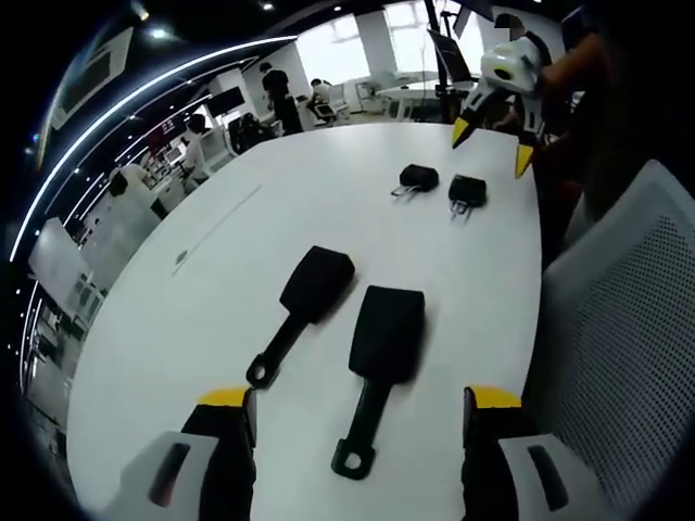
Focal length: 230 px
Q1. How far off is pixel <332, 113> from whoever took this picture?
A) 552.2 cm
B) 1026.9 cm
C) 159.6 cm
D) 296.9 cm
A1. D

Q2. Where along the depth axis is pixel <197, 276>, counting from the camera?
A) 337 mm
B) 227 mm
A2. A

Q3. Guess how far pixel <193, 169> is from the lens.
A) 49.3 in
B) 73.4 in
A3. B

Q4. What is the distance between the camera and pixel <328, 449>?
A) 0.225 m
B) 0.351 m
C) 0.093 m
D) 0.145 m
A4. D

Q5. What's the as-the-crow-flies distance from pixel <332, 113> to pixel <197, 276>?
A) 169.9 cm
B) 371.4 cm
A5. B

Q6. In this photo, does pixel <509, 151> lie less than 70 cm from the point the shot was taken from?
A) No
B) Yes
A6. B

